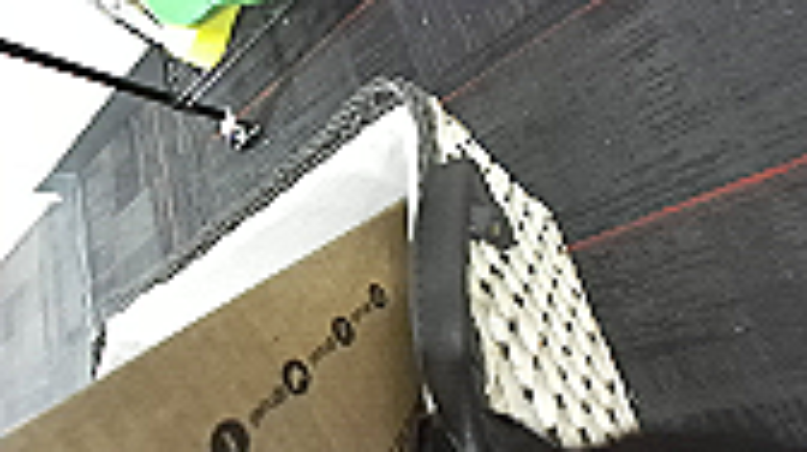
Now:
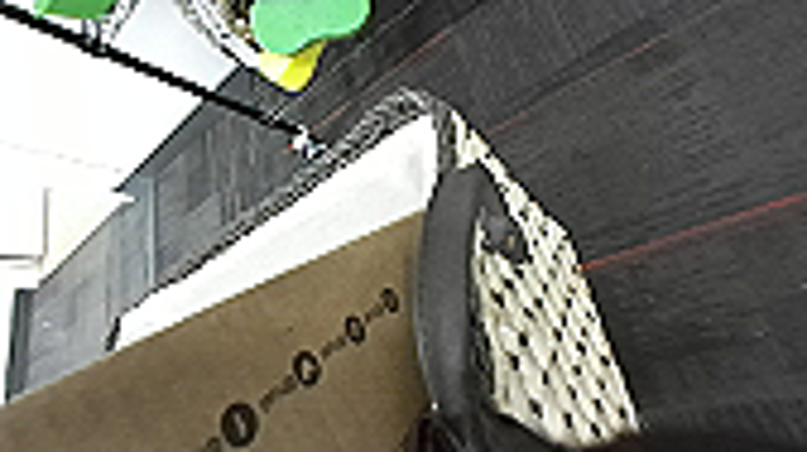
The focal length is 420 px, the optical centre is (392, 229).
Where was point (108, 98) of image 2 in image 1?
[3, 86]
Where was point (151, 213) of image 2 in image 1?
[80, 214]
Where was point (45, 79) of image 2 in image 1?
out of view
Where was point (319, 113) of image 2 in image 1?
[248, 92]
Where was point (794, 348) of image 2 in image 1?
[777, 344]
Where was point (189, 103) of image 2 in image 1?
[105, 87]
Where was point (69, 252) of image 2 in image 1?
[3, 258]
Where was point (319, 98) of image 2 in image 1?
[247, 76]
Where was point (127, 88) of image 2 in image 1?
[25, 74]
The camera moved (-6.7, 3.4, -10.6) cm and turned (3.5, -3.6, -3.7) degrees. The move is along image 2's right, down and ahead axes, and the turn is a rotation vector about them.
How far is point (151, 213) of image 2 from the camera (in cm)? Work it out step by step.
In image 1: (80, 214)
Lens distortion: small
Without the rotation = (80, 214) rotated by (-3.5, 3.6, 3.7) degrees = (120, 221)
Parallax in x = 120 - 151 = -31 px
Pixels from centre = 120 - 392 = -272 px
Depth = (focal length * move right - pixels from centre * move ahead) / parallax = (420 * (-6.7) - (-272) * (-10.6)) / (-31) = (-2814 - 2883.2) / (-31) = -5697.2 / (-31) = 183.8 cm
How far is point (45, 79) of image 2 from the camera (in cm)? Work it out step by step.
In image 1: out of view, so can't triangulate
Estimated depth ~ 128.7 cm
